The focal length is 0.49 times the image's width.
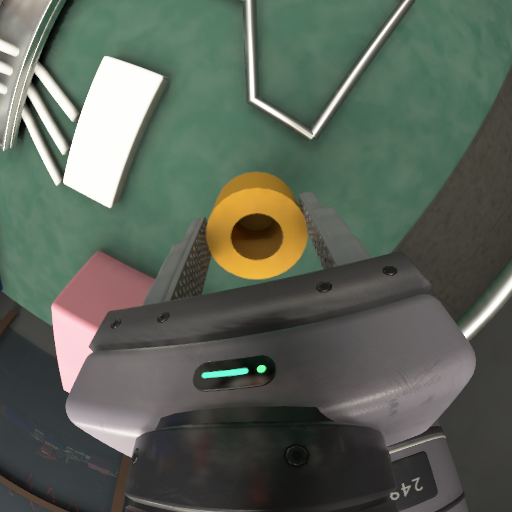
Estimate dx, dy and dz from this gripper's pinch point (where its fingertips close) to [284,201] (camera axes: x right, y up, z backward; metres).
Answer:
(0.019, 0.008, 0.028)

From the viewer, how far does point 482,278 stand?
131.9cm

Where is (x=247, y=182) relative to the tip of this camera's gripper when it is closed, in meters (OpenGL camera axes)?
(-0.005, 0.023, 0.018)

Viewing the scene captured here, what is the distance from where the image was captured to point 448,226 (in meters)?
1.11

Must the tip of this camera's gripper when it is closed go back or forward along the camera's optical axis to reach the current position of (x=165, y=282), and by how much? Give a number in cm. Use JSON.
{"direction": "back", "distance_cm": 7.1}

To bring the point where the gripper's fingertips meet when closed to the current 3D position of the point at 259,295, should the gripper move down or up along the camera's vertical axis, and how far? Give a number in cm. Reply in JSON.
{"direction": "down", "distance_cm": 3.9}

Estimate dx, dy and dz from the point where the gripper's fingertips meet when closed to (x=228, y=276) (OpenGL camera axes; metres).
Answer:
(-0.040, -0.058, -0.189)

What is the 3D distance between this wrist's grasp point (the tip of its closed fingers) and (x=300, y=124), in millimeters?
146

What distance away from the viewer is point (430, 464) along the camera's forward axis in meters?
0.23

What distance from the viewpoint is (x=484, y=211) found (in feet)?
3.45

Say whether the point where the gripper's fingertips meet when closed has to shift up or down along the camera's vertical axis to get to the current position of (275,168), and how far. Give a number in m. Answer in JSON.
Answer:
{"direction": "up", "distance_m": 0.080}

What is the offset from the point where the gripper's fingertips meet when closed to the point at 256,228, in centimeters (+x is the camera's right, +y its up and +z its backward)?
(0.1, -0.3, -3.7)

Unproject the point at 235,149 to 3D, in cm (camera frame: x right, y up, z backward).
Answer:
(-2.4, 12.7, -27.8)

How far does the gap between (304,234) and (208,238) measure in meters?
0.07

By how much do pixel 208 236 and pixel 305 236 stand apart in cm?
6.7

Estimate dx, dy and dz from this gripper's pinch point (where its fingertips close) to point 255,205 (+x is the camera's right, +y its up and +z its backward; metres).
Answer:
(0.001, 0.005, 0.026)

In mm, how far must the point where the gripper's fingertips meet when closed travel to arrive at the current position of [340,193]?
175

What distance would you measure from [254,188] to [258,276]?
6.7cm

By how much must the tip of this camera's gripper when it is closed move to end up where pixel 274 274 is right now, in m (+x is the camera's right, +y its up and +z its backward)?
(0.015, -0.041, -0.002)

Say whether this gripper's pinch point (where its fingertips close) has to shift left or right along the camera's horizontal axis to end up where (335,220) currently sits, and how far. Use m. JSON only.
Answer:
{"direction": "right", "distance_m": 0.042}
